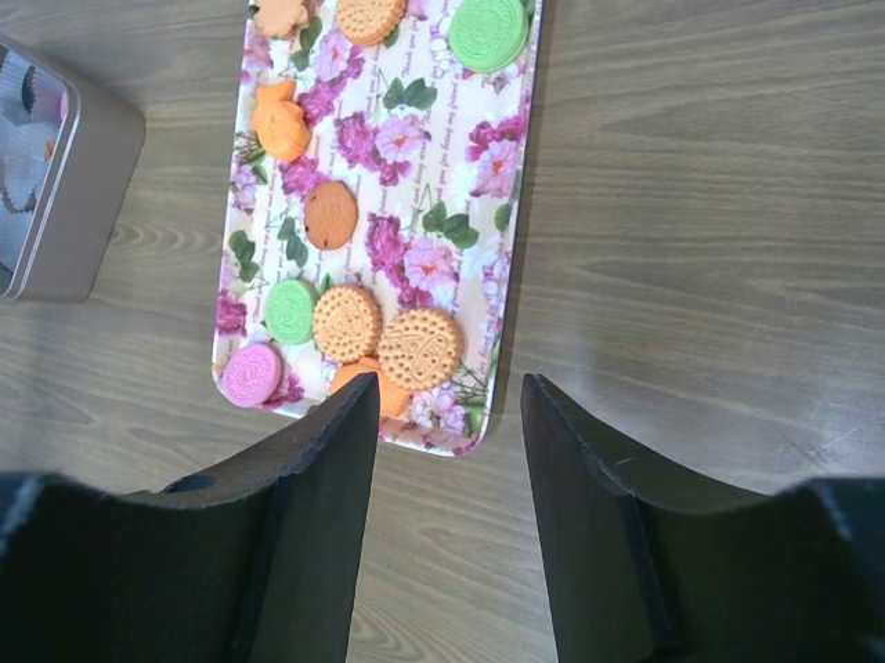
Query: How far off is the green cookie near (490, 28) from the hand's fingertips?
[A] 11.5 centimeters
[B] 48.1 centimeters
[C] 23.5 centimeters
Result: C
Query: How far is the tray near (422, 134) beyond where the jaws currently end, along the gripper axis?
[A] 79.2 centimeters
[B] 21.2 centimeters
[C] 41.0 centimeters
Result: B
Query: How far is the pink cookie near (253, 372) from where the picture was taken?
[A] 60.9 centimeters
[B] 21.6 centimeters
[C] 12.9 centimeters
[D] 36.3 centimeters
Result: D
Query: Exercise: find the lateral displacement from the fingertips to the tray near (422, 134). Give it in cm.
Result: 1.4 centimeters to the left
